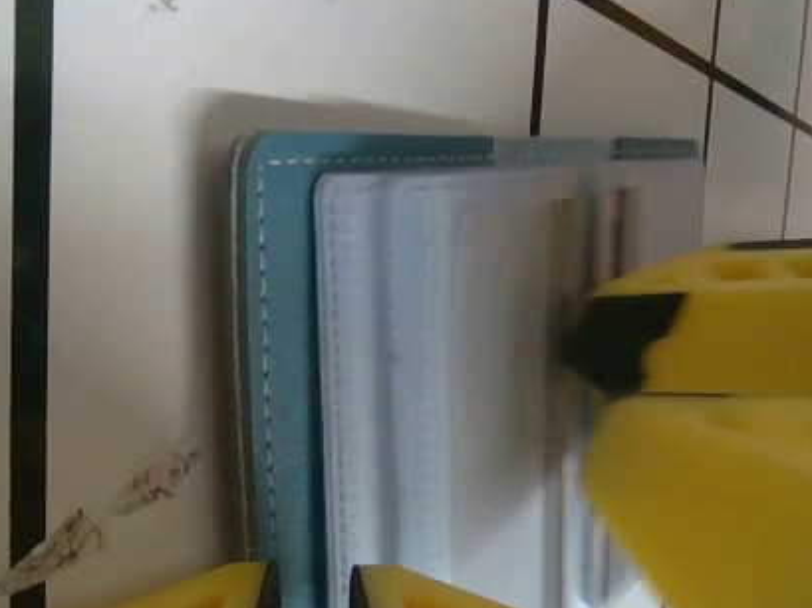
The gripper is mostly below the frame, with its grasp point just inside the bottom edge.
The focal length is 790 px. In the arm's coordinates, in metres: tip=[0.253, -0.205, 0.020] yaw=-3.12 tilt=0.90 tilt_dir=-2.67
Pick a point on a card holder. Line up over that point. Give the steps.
Card holder: pixel (437, 330)
Spot straight below the gripper: (290, 590)
Offset right in the image ~ 0.023 m
Offset up in the image ~ 0.031 m
Image right, in the arm's axes = (cos(yaw), sin(yaw)) = (cos(-3.12), sin(-3.12)) = (-1.000, -0.022)
Image up, in the arm's axes = (-sin(yaw), cos(yaw)) = (0.022, -1.000)
Move = offset right * image right + offset up * image up = 0.023 * (-1.000, -0.022) + 0.031 * (0.022, -1.000) = (-0.022, -0.032) m
New position = tip + move = (0.253, -0.205) + (-0.022, -0.032) = (0.231, -0.237) m
Length of the move = sqrt((-0.022)**2 + (-0.032)**2) = 0.039 m
Lined up already (within 0.02 m)? 0.039 >= 0.02, so no
